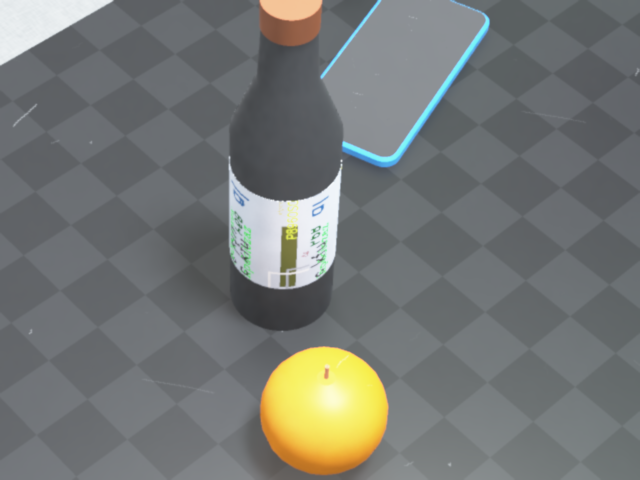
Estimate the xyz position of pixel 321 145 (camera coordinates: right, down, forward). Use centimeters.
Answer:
(0.1, -4.8, 88.0)

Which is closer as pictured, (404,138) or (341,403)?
(341,403)

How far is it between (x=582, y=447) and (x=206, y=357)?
21.6cm

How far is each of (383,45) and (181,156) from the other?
0.16 m

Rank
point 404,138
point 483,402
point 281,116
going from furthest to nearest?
point 404,138 > point 483,402 > point 281,116

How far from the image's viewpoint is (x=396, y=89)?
1.10 m

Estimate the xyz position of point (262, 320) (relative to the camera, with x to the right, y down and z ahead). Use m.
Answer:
(-0.033, 0.046, 0.983)

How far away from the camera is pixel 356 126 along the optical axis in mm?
1080

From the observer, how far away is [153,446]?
93.6cm

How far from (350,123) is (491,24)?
0.14 meters

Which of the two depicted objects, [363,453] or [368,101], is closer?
[363,453]

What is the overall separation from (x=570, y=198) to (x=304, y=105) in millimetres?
258

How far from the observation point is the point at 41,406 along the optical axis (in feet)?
3.11

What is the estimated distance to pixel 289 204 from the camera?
900 millimetres

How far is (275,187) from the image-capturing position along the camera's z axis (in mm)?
890

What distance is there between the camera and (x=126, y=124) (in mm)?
1084

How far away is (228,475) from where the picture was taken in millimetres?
926
